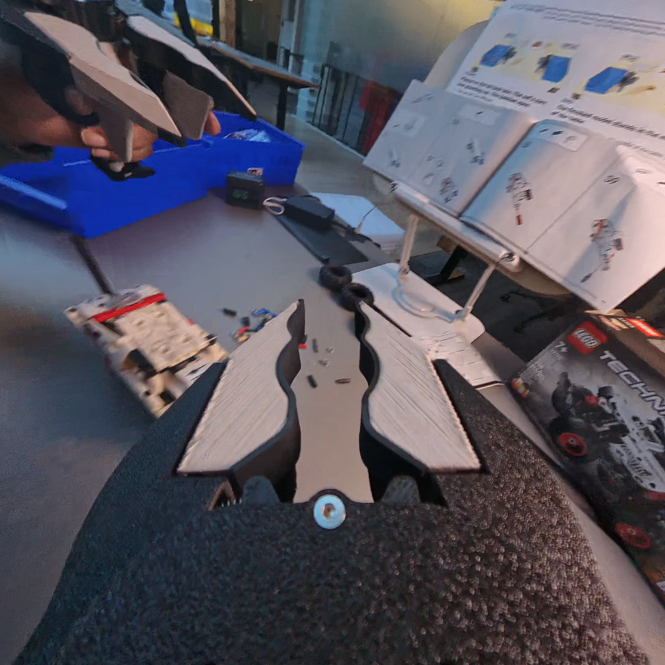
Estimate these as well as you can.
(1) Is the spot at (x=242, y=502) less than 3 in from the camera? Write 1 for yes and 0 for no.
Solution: 1
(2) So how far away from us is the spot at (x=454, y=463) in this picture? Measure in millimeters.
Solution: 64 mm
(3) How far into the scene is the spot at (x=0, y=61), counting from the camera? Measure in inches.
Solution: 7.1 in
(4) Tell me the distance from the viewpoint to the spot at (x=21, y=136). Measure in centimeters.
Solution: 21.8 cm
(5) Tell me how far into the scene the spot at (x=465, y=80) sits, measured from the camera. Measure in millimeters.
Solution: 366 mm
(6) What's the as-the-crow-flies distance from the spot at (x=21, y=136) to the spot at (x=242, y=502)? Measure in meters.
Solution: 0.334 m
